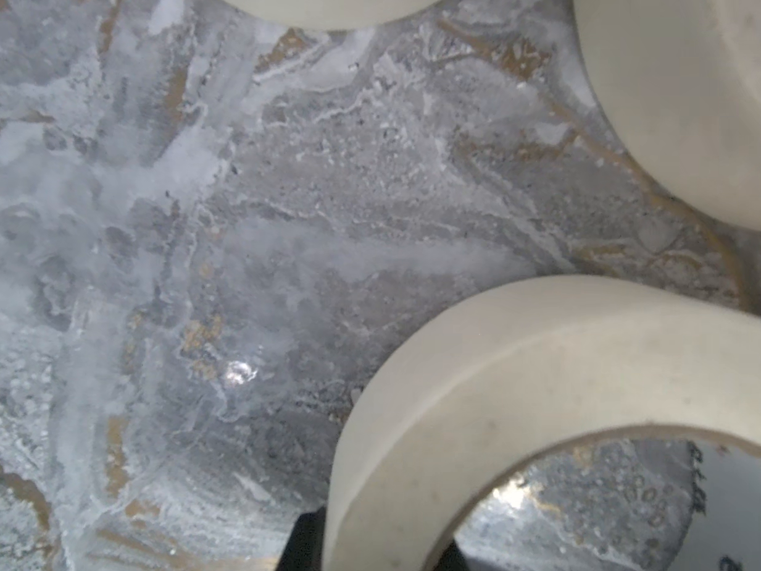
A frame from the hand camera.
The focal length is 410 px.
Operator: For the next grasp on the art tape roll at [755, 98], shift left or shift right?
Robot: Right
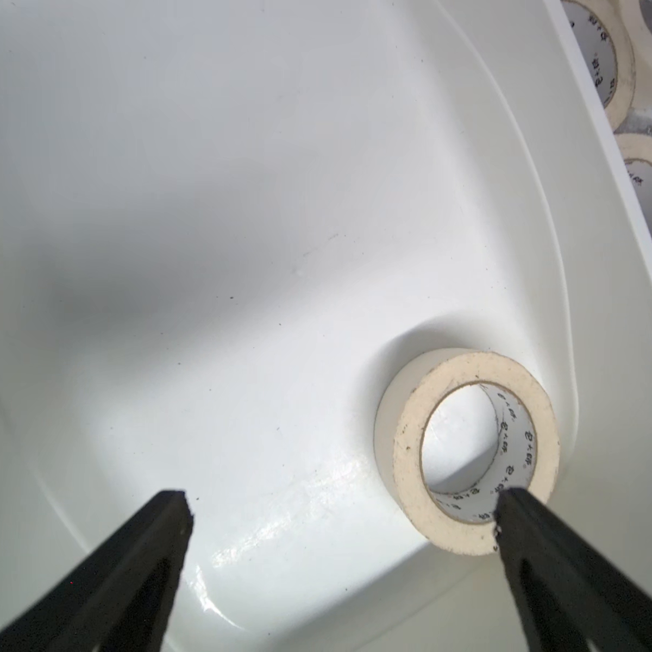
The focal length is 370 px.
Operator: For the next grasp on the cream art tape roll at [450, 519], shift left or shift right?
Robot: Right
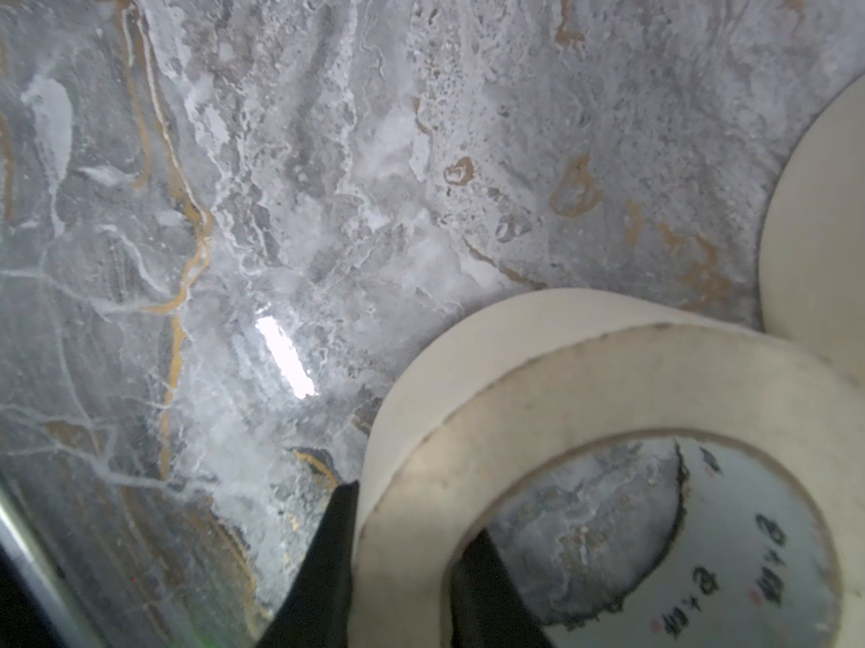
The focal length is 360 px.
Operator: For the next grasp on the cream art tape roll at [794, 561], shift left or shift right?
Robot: Right
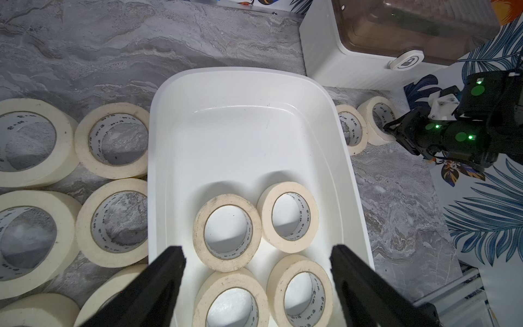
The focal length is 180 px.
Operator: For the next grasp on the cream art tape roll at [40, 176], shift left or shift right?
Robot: Left
